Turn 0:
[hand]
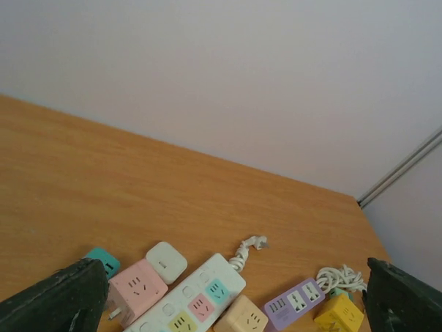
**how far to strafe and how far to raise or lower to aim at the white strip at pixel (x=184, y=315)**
7.4 cm left, then 29.9 cm down

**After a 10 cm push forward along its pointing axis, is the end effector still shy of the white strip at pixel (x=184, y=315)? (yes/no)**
yes

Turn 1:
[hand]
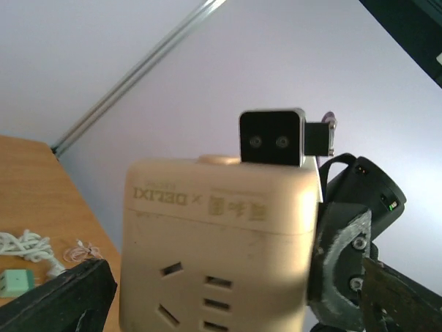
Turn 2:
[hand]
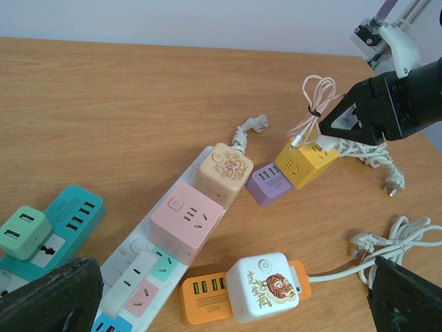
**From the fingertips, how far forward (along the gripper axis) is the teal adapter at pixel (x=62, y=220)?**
about 19.0 cm

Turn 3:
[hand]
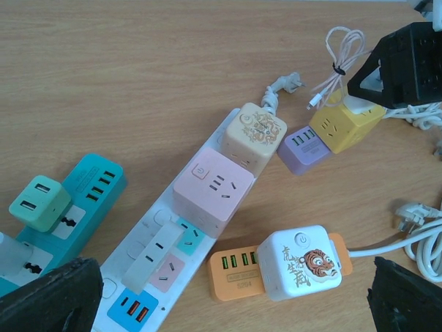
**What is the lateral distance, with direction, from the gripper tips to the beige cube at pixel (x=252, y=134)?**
1.8 cm right

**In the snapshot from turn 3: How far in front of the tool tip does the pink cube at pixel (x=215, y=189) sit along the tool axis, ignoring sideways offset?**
about 16.1 cm

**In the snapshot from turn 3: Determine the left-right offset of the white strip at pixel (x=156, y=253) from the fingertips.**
6.3 cm left

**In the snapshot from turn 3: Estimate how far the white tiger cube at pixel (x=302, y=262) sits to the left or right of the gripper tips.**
5.9 cm right

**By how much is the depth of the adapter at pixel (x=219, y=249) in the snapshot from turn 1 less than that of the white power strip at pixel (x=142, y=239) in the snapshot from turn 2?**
25.0 cm

